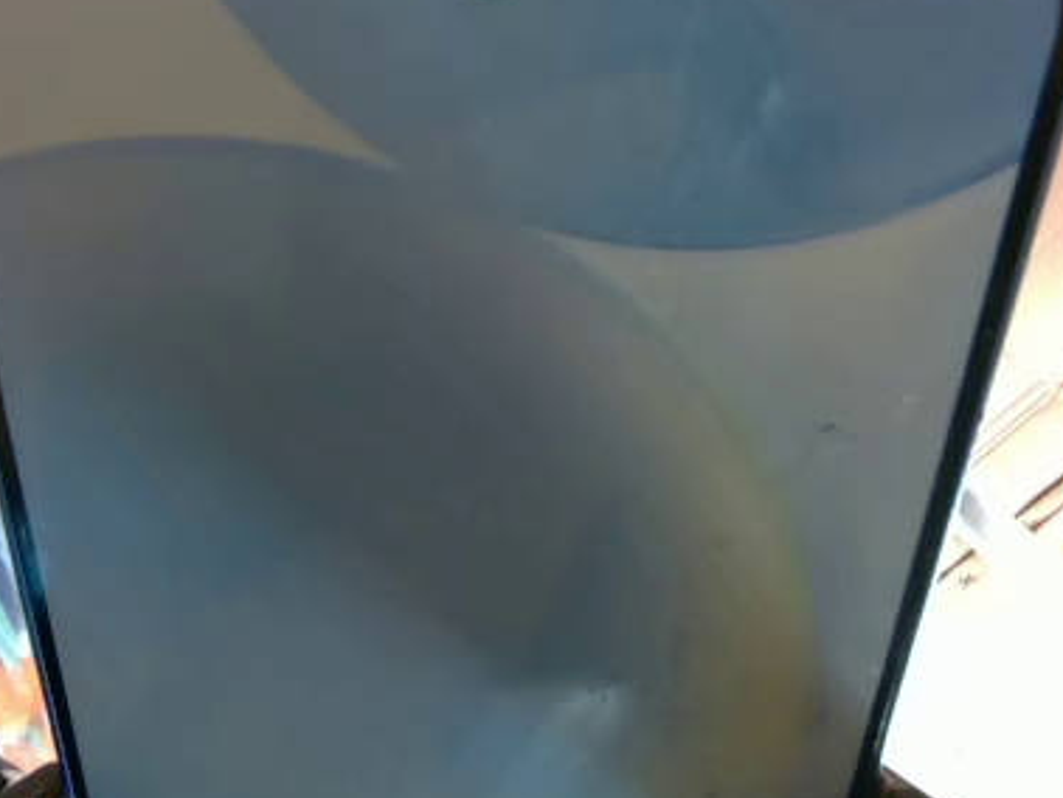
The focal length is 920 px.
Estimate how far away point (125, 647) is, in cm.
8.0
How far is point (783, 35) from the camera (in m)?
0.060
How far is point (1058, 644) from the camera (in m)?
0.976
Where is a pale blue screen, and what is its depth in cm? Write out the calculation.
Pixel: (459, 490)
Opposite edges: (4, 488), (957, 488)
Apparent size = 957 - 4 = 953 px
True size ≈ 7.6 cm
Depth = focal length * true size / apparent size = 920 * 7.6 / 953 = 7.3 cm
